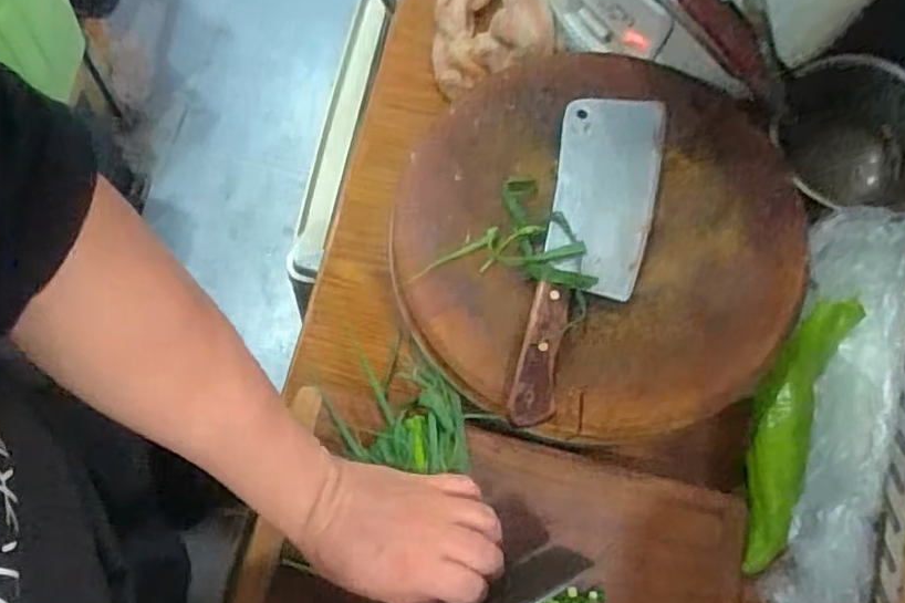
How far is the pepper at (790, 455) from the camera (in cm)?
54.0
